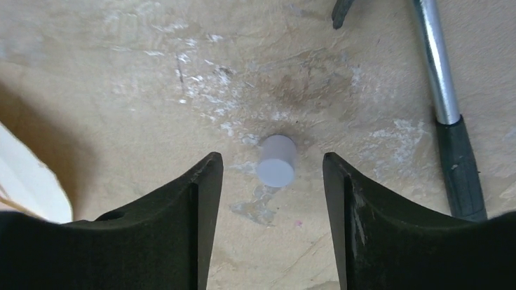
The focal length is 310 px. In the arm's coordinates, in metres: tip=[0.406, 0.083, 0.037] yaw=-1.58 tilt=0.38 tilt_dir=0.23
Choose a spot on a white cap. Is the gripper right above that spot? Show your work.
White cap: pixel (275, 170)
Where the gripper would land: (274, 170)
Error right in the image ≈ 0.001 m
Error up in the image ≈ 0.000 m
Image right, in the arm's axes = (cos(yaw), sin(yaw)) = (cos(-1.58), sin(-1.58)) = (-0.009, -1.000)
Image up, in the arm's axes = (-sin(yaw), cos(yaw)) = (1.000, -0.009)
Move = error right × image right + error up × image up = 0.001 × (-0.009, -1.000) + 0.000 × (1.000, -0.009) = (0.000, -0.001) m
Goal = tip + move = (0.406, 0.083) + (0.000, -0.001) = (0.406, 0.082) m
Distance to move = √(0.000² + (-0.001)²) = 0.001 m
Lined up (within 0.02 m)? 0.001 < 0.02, so yes
